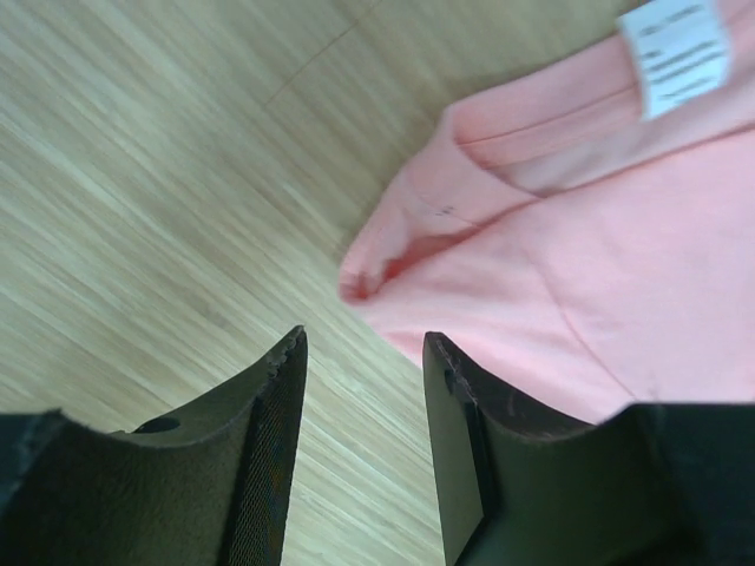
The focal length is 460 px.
the small white tag from gripper fingertips: 13.6 centimetres
the pink cloth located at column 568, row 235 sideways distance from gripper: right: 7.7 centimetres
the pink cloth depth value: 17.9 centimetres
